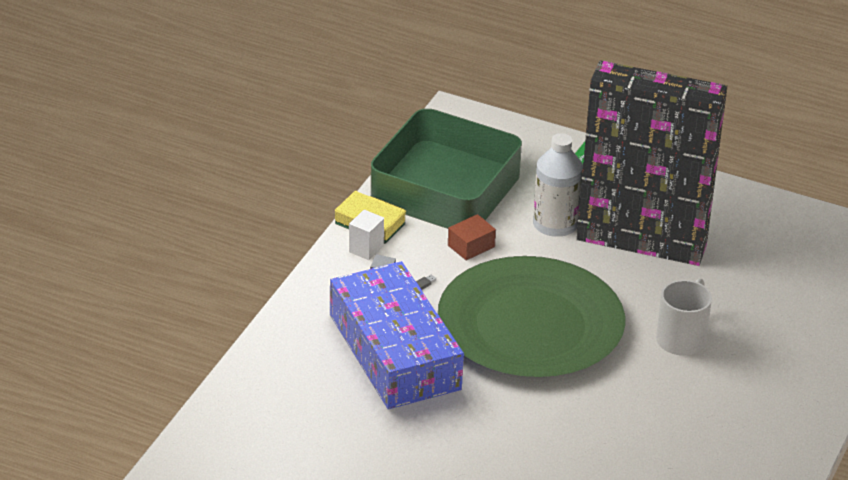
Is the camera more than 2.3 meters away from the surface at (789, 301)?
yes
please estimate depth for the sponge at (372, 206)
about 3.65 meters
Guess how far the block at (366, 235) is from the lens.
about 3.57 meters
Compute the depth of the box at (396, 335) in camera coordinates.
about 3.36 meters
Which has the lower depth value, the surface at (322, 220) or the surface at (481, 275)?
the surface at (481, 275)
